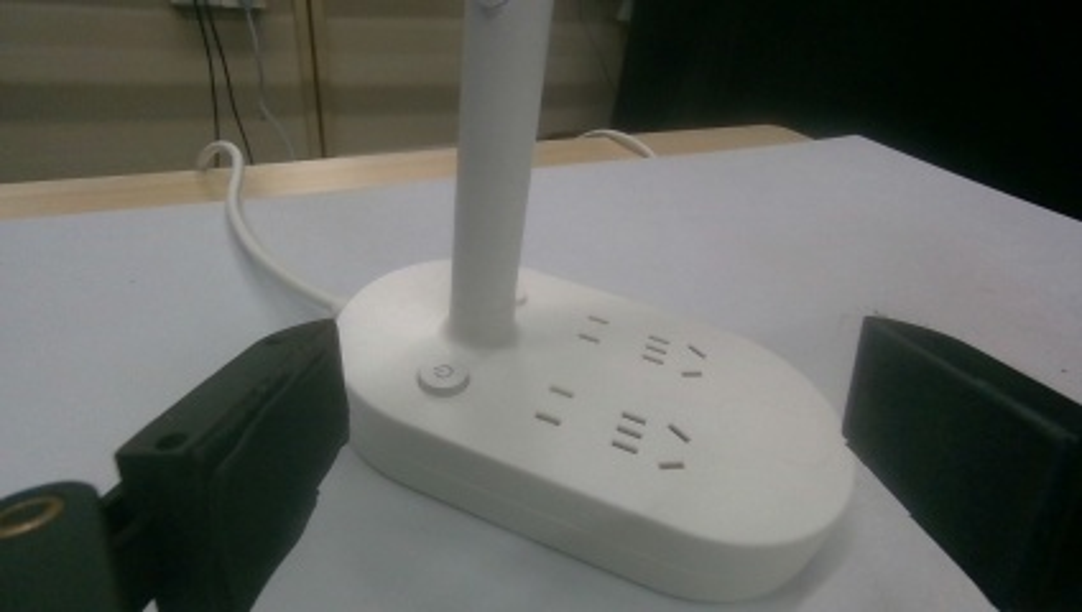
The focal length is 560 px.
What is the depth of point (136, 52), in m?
1.090
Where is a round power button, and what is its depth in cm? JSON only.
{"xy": [442, 378], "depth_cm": 17.2}
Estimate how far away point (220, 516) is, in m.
0.059
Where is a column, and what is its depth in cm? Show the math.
Pixel: (498, 167)
Edge pixels: (458, 168), (529, 174)
Size in pixels = sqrt((529 - 458)^2 + (174 - 168)^2) = 71 px
True size ≈ 2.0 cm
Distance = focal length * true size / size in pixels = 560 * 2.0 / 71 = 15.8 cm
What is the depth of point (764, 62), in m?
1.137
